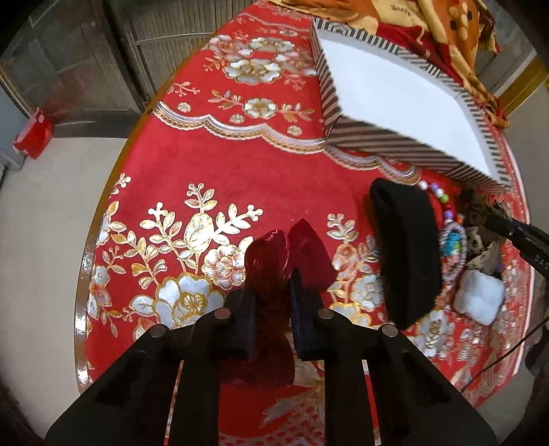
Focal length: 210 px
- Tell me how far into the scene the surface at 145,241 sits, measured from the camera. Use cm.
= 12.8
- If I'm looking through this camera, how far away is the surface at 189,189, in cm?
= 14.2
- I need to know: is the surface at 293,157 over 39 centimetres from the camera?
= no
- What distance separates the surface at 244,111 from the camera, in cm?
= 16.5
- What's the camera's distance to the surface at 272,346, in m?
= 0.101
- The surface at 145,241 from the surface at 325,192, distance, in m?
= 0.135
